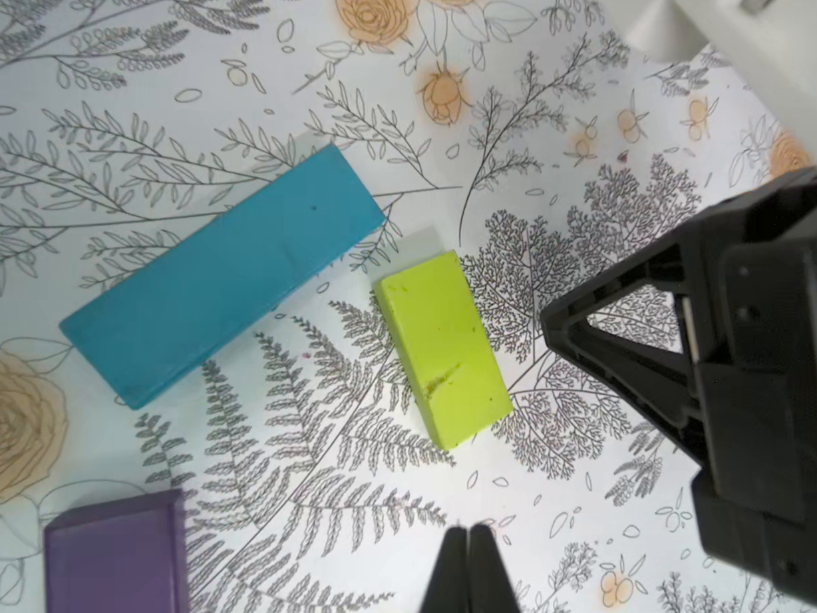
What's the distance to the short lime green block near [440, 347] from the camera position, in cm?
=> 15.5 centimeters
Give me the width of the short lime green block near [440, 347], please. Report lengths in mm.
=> 31 millimeters
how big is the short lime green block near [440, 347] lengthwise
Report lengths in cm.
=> 5.8 centimeters
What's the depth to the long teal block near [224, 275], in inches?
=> 5.2 inches
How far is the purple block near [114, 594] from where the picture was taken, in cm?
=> 11.9 centimeters
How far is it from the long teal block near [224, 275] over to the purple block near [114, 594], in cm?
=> 8.4 centimeters
